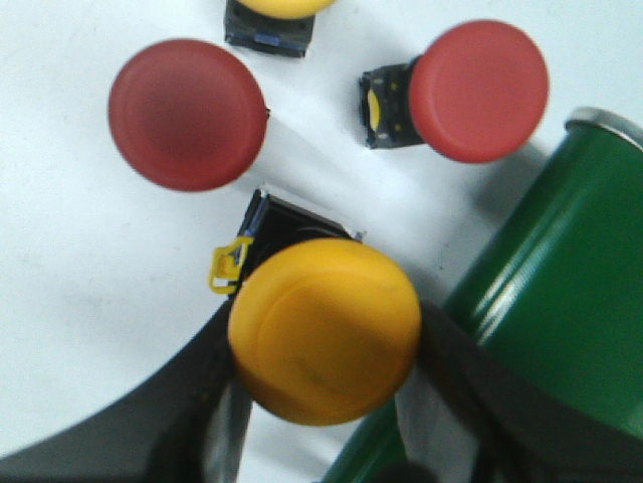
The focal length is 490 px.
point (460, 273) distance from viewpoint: 223 mm.
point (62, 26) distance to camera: 183 mm.
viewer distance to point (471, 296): 156 mm.
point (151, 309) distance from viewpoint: 206 mm.
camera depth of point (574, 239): 150 mm.
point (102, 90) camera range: 189 mm.
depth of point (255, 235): 136 mm.
